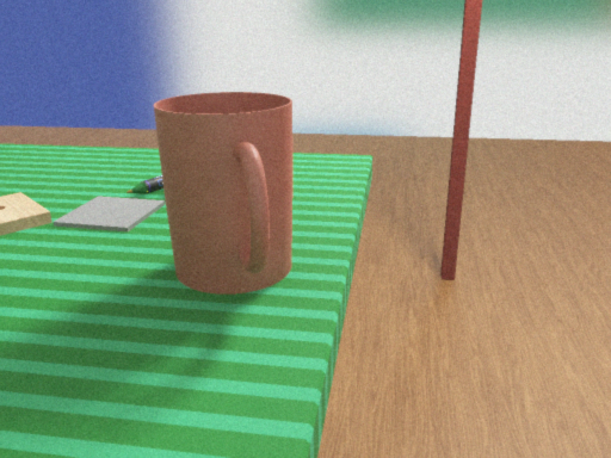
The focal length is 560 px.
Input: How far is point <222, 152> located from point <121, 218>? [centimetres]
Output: 18.1
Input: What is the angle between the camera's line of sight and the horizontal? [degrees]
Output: 22
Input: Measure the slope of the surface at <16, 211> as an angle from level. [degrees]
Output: 0
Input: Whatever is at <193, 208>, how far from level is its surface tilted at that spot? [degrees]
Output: 89
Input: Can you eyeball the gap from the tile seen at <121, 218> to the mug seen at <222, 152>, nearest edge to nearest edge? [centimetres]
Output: 7.1
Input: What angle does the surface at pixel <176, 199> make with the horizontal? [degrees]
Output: 88
